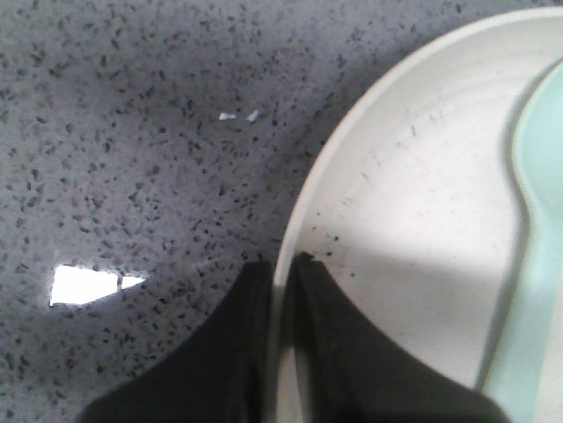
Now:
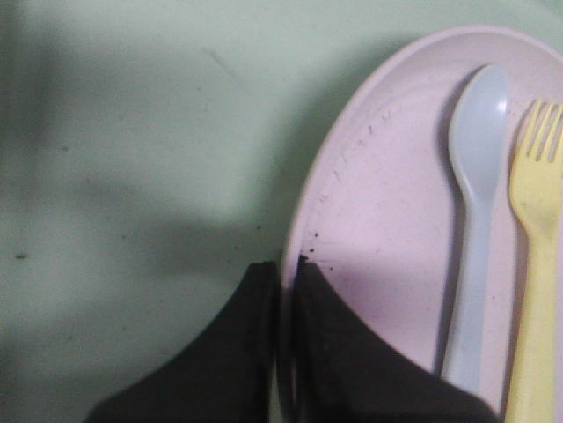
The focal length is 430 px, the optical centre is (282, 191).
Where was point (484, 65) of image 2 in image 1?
out of view
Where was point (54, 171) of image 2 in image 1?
out of view
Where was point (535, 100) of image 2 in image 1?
out of view
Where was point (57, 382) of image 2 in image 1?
out of view
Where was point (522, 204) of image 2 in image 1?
out of view
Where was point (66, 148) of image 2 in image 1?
out of view
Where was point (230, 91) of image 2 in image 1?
out of view
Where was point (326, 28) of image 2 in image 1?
out of view
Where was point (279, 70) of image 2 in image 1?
out of view
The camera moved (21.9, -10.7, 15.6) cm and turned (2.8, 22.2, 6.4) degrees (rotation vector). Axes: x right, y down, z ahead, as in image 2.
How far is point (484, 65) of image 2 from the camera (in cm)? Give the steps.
Match in image 1: out of view, so can't triangulate
Depth ≈ 17.1 cm
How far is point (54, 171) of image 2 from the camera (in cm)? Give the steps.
Match in image 1: out of view, so can't triangulate
Depth ≈ 10.8 cm
